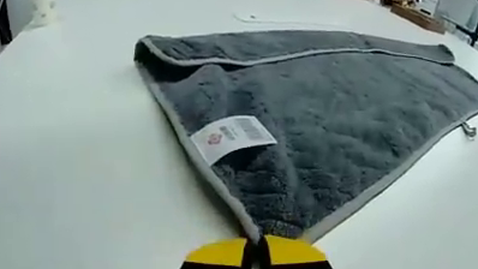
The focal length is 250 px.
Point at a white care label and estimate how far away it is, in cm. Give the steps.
Location: (231, 136)
Opposite edges: (197, 148), (263, 126)
Span in the image = √((263 − 197)² + (148 − 126)²) = 70 px
Real span ≈ 4.5 cm
Distance = focal length × real span ÷ span in the image = 250 × 4.5 ÷ 70 = 16.1 cm
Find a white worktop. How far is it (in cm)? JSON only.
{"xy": [45, 186], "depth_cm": 12.5}
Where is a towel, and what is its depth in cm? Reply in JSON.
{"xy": [333, 114], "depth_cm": 22.0}
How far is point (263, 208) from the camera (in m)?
0.13
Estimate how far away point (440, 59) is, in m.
0.49
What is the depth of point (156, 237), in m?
0.12
